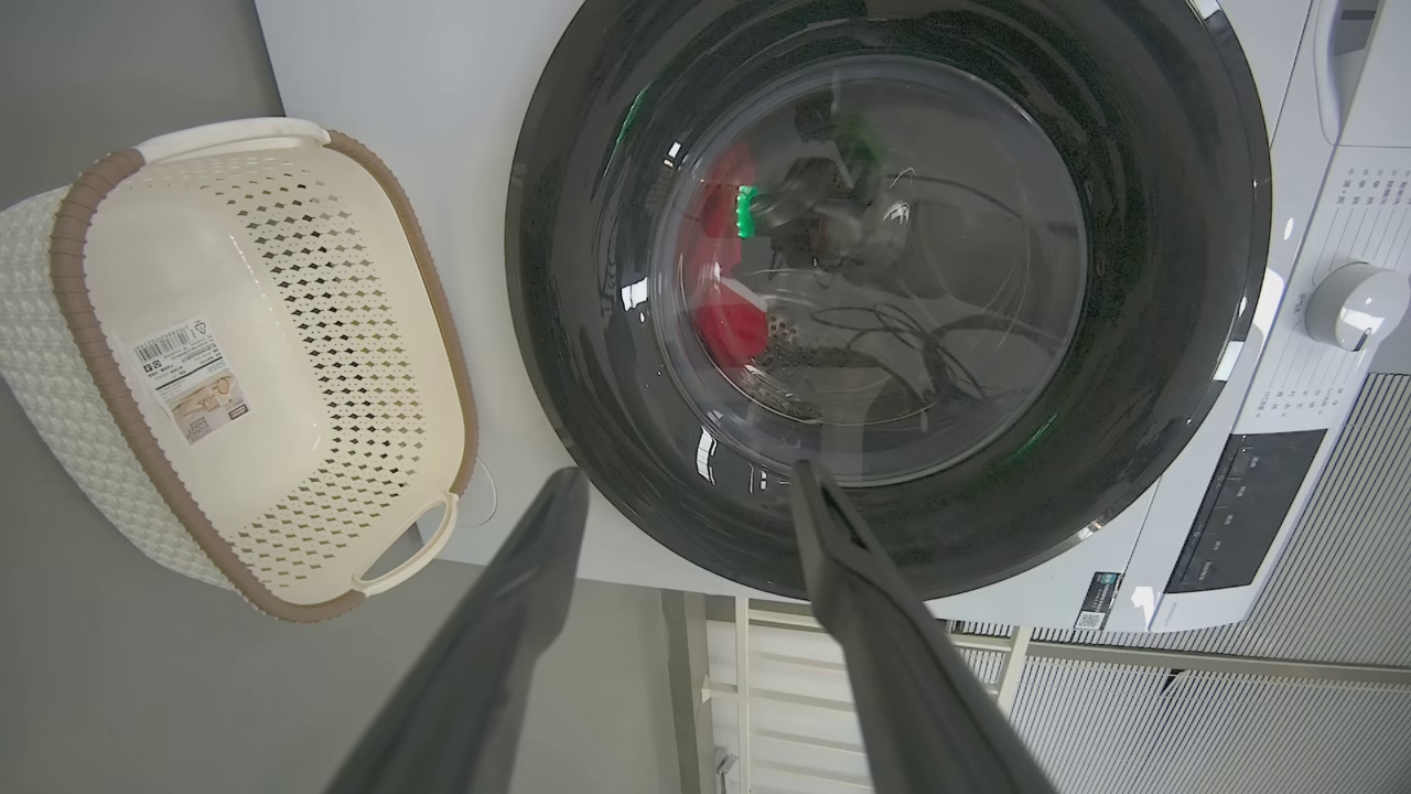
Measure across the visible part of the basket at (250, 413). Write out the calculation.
Real size: about 27.1 cm
Opposite edges: (150, 140), (326, 617)
Size in the image = sqrt((326 - 150)^2 + (617 - 140)^2) = 508 px
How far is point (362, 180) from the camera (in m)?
0.363
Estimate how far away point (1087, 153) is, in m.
0.301
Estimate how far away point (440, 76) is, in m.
0.361
